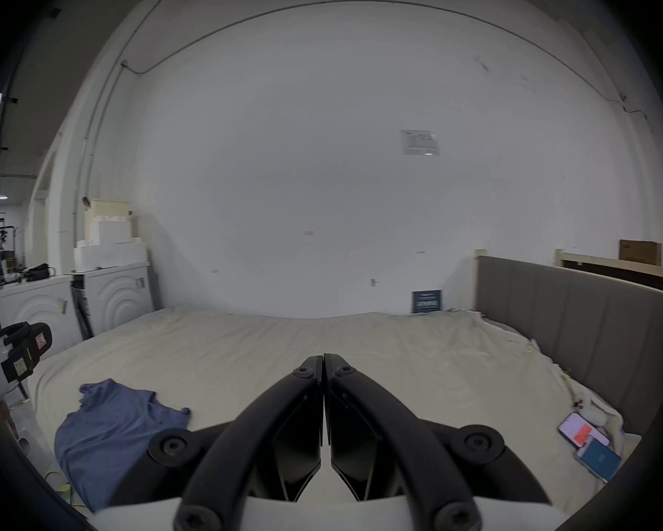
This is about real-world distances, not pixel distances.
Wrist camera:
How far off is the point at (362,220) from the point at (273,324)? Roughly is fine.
It comes to 72 centimetres.
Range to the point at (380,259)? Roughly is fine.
115 centimetres or so.
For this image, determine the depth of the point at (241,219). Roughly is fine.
The point at (241,219) sits about 121 centimetres away.
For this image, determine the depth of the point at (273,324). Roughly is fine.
Roughly 105 centimetres from the viewpoint.
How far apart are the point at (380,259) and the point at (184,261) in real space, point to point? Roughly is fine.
Just about 132 centimetres.
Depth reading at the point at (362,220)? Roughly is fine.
About 114 centimetres from the camera.
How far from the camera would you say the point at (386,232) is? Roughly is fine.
113 centimetres.
